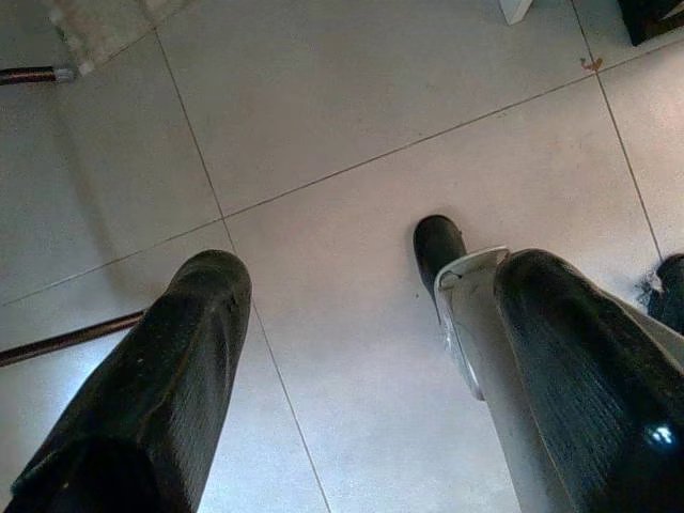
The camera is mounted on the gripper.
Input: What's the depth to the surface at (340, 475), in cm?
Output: It's roughly 68.0 centimetres from the lens.
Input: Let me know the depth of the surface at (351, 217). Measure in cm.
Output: Roughly 63.7 centimetres.
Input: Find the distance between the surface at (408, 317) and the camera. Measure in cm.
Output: The depth is 63.8 centimetres.
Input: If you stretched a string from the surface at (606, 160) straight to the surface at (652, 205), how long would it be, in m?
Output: roughly 0.086 metres
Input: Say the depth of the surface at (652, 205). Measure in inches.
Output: 22.7 inches.
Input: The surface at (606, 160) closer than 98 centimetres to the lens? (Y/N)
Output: Y
